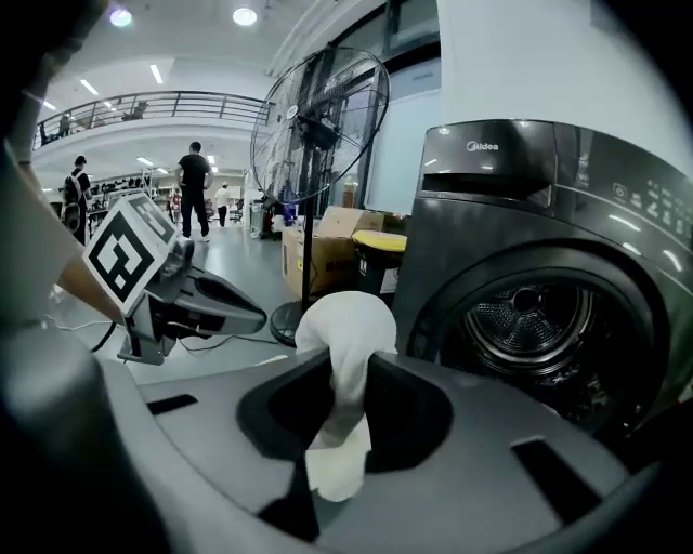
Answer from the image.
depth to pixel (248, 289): 119.7 centimetres.
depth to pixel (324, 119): 54.8 centimetres.
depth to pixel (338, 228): 131.3 centimetres.
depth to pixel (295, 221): 155.5 centimetres.
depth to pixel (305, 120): 53.8 centimetres.
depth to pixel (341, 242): 116.3 centimetres.
